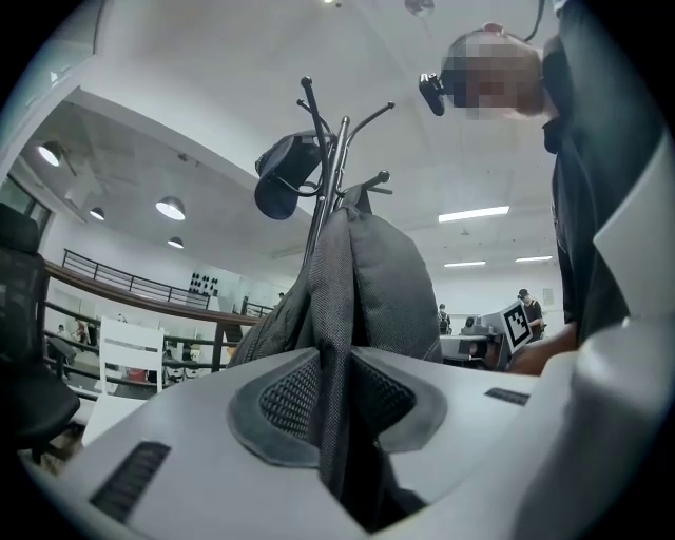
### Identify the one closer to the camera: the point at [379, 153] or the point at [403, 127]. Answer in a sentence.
Checking the point at [379, 153] against the point at [403, 127], the one with less depth is the point at [403, 127].

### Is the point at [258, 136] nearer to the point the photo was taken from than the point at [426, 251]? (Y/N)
Y

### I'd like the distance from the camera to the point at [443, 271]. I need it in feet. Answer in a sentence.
Along the camera's viewing axis, the point at [443, 271] is 17.8 feet out.

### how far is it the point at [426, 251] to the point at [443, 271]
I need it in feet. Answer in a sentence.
The Euclidean distance from the point at [426, 251] to the point at [443, 271] measures 4.4 feet.

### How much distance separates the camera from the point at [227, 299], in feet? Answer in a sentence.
The point at [227, 299] sits 22.0 feet from the camera.

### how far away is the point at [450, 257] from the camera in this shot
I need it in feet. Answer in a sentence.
Relative to the camera, the point at [450, 257] sits at a depth of 16.3 feet.

